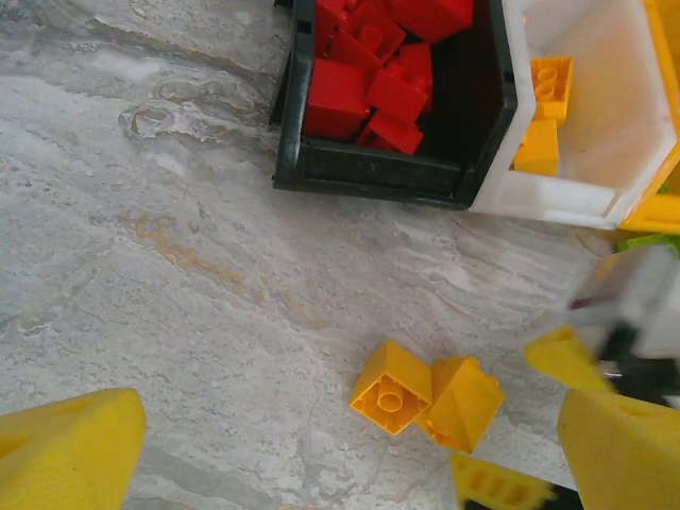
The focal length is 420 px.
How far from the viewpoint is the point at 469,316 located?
0.885 ft

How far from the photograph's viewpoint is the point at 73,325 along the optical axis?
7.77 inches

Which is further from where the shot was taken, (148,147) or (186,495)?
(148,147)

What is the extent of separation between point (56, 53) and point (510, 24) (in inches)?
9.96

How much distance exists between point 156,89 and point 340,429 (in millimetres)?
219

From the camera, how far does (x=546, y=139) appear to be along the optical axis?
0.29 meters

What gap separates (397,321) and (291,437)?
3.50 inches

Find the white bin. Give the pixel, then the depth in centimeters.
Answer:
(542,196), 26.3 centimeters

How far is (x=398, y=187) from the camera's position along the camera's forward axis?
23.7 centimetres

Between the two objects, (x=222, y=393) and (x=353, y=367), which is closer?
(x=222, y=393)

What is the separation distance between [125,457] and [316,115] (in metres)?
0.20

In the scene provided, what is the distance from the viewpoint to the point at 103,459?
0.08 meters

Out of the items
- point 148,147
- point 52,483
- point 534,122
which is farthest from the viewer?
point 534,122

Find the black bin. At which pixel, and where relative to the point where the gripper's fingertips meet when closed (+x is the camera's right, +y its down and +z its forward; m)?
[372,175], offset (0.014, -0.079, 0.135)

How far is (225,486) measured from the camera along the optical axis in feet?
0.66

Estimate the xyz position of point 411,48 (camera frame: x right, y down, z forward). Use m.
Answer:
(0.041, -0.127, 0.255)

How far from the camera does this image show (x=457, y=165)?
0.787 ft

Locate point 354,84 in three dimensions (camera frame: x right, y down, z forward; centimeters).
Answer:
(0.5, -10.0, 24.2)

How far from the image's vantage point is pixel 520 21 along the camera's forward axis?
0.777 feet
